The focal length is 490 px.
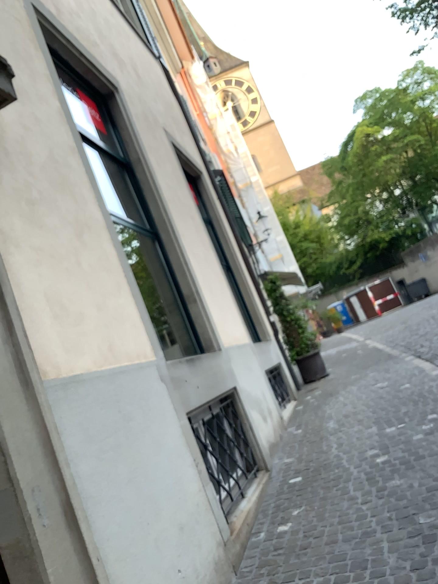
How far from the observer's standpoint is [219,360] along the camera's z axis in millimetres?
4629

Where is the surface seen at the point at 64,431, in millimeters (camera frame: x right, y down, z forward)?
(-659, 595, 2090)

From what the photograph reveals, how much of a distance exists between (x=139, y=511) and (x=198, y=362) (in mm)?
1926

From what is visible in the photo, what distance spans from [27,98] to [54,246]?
3.88 ft

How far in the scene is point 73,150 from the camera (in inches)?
136

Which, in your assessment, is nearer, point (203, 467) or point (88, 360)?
point (88, 360)

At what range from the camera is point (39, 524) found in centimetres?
179

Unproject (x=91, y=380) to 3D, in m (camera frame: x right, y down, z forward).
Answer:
(-0.64, 0.45, 2.47)

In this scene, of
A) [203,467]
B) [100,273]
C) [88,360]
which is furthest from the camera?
[203,467]

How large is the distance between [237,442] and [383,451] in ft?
4.05

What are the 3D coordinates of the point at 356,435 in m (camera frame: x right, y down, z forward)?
(1.30, 1.38, 4.71)

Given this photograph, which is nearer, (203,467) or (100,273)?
(100,273)

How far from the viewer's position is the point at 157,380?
3184 mm

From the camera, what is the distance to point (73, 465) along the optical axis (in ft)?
6.71

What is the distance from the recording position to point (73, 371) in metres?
2.36

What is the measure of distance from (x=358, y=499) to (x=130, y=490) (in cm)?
175

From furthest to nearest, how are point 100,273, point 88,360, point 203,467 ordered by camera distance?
1. point 203,467
2. point 100,273
3. point 88,360

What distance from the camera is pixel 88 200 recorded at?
3.38 meters

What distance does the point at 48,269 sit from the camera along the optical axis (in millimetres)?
2543

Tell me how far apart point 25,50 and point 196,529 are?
3.41 metres

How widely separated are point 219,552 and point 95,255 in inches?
78.1

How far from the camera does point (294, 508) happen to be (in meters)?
3.65
